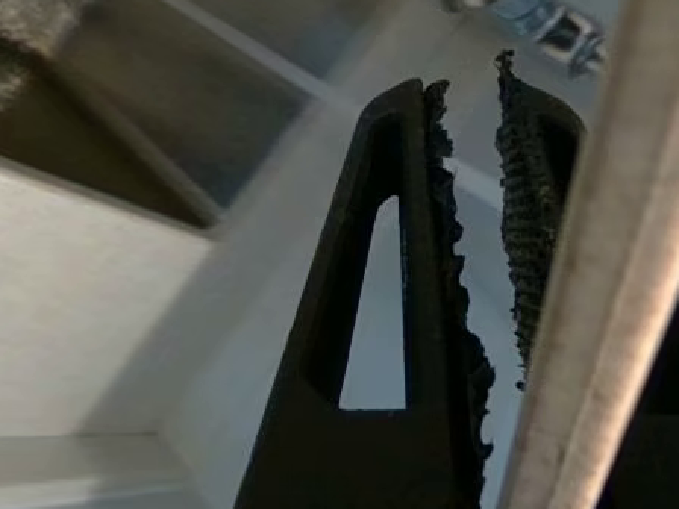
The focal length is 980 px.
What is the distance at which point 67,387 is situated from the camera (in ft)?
2.04

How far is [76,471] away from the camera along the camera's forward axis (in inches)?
24.89

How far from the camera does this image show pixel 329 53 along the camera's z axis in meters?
0.66

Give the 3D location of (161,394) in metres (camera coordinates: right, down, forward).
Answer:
(-0.130, 0.099, 0.723)

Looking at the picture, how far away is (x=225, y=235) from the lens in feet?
2.17

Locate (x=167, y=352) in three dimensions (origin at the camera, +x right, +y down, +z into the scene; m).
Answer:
(-0.121, 0.066, 0.693)

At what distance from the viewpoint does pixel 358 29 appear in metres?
0.66

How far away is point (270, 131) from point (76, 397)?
215 millimetres

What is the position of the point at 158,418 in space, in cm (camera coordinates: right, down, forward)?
(-13.5, 12.0, 74.3)

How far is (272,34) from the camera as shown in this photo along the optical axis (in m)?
0.68

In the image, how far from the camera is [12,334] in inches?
21.39

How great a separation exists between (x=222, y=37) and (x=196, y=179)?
0.10 metres

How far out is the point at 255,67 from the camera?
67.9cm

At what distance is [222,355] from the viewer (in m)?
0.75
